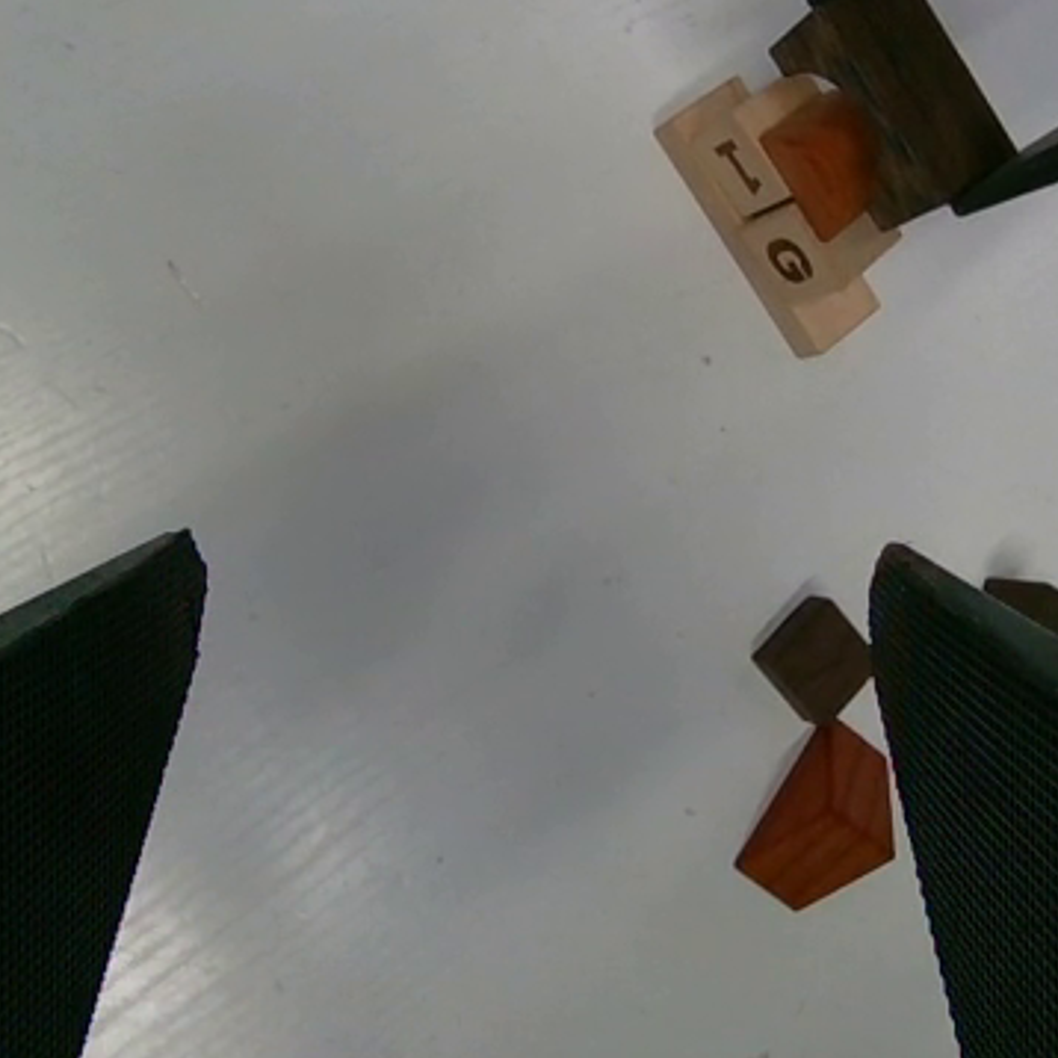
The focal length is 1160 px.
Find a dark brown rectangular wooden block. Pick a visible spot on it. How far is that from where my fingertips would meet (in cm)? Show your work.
Where the fingertips would meet: pixel (528, 559), depth ≈ 14.9 cm
Dark brown rectangular wooden block: pixel (879, 42), depth ≈ 29.0 cm
Forward = object depth − fingertip depth = 29.0 − 14.9 = 14.1 cm
Right of the fingertips ≈ 8.2 cm
Down from the fingertips ≈ -11.3 cm
Straight-line distance = √(forward² + right² + down²) = √(14.1² + 8.2² + (-11.3)²) = 19.8 cm
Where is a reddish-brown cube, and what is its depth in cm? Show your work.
Location: (826, 834)
Edge pixels: (777, 792), (891, 861)
Size in the image = √((891 − 777)² + (861 − 792)²) = 133 px
Physical size ≈ 3.9 cm
Distance = focal length × physical size / size in the image = 1160 × 3.9 / 133 = 34.0 cm
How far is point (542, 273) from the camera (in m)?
0.356
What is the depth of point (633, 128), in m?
0.370
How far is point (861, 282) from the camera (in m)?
0.379
